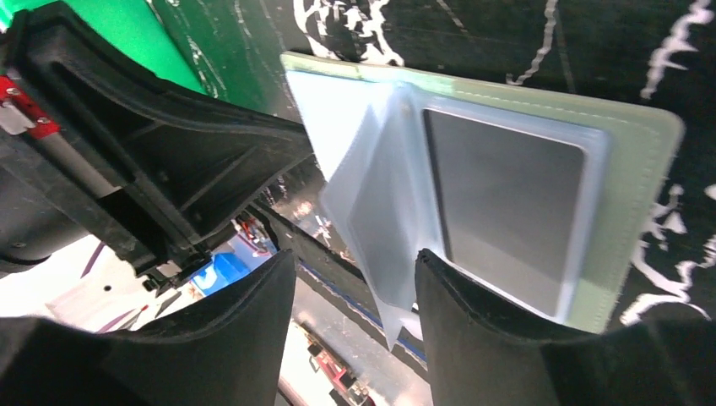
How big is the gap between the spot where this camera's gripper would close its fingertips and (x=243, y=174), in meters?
0.07

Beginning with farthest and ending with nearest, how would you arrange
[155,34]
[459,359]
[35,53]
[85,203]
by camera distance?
[155,34] → [85,203] → [35,53] → [459,359]

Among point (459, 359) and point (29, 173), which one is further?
point (29, 173)

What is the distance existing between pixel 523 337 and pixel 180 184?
0.531 ft

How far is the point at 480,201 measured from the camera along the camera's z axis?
0.13 metres

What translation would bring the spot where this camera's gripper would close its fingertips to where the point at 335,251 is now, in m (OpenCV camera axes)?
(-0.012, 0.022, 0.173)

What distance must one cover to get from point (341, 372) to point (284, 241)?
47.9 centimetres

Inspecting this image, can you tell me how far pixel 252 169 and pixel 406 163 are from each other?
0.09 metres

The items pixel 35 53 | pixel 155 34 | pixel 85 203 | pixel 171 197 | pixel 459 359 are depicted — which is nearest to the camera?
pixel 459 359

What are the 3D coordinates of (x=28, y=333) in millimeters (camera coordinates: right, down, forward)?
(-30, 12, 33)

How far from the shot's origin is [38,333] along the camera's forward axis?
3.4 centimetres

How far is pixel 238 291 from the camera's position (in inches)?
3.77

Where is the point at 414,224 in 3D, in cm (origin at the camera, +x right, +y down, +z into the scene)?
(2.5, 0.8, 16.7)

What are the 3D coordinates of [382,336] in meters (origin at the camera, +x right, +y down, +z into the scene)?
(0.025, 0.132, 0.375)

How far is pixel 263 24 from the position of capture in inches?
7.05

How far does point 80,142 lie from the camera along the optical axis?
0.401ft

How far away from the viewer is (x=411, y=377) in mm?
410

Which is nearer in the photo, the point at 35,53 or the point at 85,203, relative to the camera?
the point at 35,53

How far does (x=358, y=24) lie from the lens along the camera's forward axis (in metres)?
0.14

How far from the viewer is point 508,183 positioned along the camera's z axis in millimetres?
119

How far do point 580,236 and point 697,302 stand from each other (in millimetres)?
37

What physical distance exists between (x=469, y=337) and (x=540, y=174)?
58mm

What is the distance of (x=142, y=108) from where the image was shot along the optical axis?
133 mm

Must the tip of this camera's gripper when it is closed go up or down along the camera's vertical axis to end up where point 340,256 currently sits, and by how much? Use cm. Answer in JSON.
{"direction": "down", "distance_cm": 2.6}

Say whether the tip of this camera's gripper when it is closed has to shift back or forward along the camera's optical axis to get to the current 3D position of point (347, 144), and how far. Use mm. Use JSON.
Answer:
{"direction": "forward", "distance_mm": 26}

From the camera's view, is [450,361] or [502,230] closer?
[450,361]

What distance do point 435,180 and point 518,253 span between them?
1.64 inches
